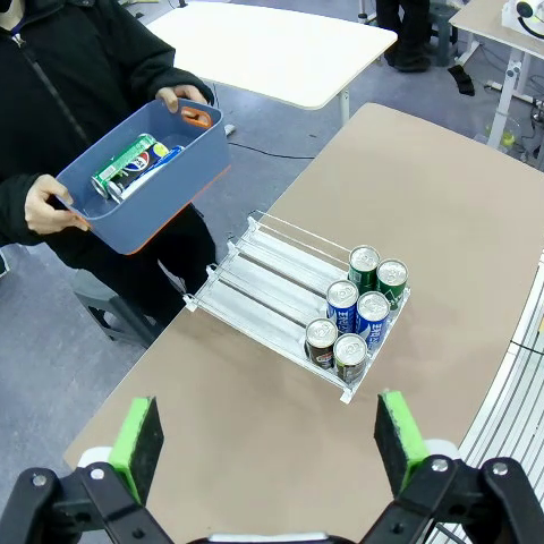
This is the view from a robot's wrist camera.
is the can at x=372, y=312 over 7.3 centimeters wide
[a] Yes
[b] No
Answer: b
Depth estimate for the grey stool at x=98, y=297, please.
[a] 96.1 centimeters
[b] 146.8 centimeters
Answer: b
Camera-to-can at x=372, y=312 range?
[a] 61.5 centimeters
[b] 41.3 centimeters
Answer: a
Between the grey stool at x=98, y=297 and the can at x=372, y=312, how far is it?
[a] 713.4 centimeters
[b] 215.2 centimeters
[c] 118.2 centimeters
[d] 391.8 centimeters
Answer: c
